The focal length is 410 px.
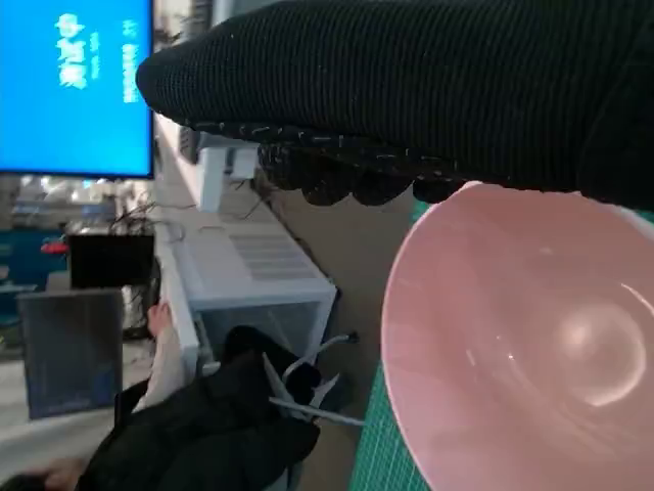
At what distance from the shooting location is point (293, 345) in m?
1.865

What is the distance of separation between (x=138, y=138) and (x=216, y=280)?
752 mm

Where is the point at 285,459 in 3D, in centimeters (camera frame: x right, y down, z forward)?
(-10.4, 55.6, 105.6)

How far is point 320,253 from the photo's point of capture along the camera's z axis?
1.987 metres

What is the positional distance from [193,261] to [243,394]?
31.21 inches

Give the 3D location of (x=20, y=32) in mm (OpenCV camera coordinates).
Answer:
(-688, -478, 929)

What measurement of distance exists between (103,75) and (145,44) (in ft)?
0.411

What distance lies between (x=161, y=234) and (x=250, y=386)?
0.963 m

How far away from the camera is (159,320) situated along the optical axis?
4.500 ft

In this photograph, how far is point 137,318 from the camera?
1.876m

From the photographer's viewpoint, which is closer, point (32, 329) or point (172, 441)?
point (172, 441)

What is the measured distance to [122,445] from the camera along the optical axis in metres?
1.044

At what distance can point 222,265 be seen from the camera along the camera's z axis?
70.22 inches

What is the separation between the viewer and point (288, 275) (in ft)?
6.050

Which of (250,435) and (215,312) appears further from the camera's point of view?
(215,312)

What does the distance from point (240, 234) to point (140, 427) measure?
1187 mm

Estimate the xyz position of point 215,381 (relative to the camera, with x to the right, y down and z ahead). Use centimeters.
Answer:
(-30.9, 38.3, 114.6)

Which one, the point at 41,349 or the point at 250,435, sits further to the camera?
the point at 41,349

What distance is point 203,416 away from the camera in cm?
106.8

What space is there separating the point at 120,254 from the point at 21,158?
0.847 meters

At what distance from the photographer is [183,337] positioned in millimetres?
1265
